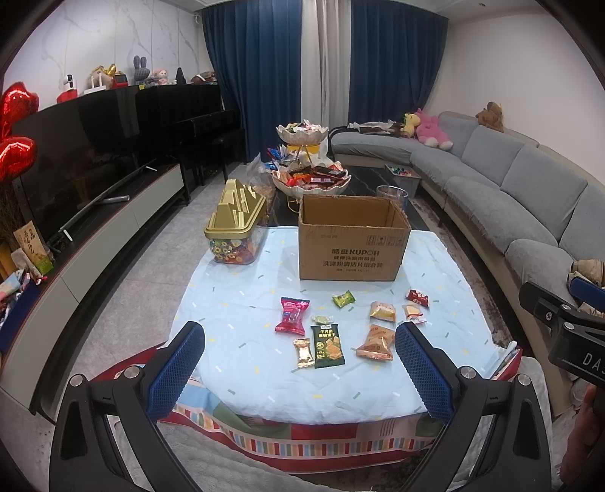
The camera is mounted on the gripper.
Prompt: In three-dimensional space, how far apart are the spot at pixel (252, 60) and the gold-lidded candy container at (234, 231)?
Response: Estimated: 266.8 cm.

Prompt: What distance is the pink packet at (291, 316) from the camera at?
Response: About 42.8 cm from the camera.

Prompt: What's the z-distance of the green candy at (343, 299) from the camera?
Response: Approximately 47.7 cm.

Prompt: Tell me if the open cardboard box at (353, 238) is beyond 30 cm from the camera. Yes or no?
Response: yes

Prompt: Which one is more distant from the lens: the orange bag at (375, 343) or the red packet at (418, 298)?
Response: the red packet

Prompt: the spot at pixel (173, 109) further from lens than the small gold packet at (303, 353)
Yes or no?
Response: yes

